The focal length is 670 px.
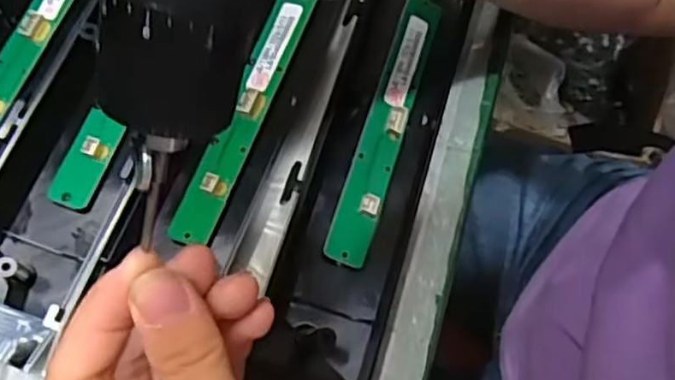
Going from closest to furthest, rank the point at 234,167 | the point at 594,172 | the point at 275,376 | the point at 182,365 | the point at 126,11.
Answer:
the point at 126,11, the point at 182,365, the point at 275,376, the point at 234,167, the point at 594,172

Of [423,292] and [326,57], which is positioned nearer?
[423,292]

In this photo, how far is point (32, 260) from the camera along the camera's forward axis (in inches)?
11.69

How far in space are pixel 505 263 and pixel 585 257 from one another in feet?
0.39

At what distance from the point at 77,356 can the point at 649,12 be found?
0.29m

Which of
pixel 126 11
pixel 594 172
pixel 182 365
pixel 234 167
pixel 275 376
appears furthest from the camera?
pixel 594 172

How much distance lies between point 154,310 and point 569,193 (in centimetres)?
41.1

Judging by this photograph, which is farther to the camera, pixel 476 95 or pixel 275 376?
pixel 476 95

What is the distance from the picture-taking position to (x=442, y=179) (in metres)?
0.32

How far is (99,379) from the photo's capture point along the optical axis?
193 mm

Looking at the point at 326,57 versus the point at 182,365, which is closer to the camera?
the point at 182,365

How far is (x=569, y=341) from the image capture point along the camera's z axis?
0.38 metres

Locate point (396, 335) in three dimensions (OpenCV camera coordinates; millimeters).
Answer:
(26, 63, 290)

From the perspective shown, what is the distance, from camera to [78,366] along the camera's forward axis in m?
0.19

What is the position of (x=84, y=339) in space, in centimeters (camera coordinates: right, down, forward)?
(-7.0, 4.2, 18.9)

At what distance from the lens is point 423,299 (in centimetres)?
29.5

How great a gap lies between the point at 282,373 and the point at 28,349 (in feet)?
0.34

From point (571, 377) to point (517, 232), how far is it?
17.5 cm

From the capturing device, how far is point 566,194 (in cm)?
52.3

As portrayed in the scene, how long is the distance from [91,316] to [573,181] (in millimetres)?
431

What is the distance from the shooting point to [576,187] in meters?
0.53

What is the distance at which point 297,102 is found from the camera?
31.8cm

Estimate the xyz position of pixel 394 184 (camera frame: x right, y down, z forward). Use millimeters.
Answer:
(26, -3, 310)
